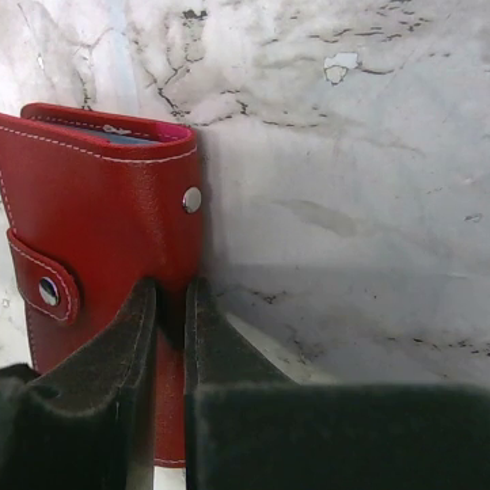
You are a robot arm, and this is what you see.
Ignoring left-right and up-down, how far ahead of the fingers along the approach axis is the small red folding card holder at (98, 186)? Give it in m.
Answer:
0.012 metres.
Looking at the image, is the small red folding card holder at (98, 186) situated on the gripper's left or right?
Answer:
Left.
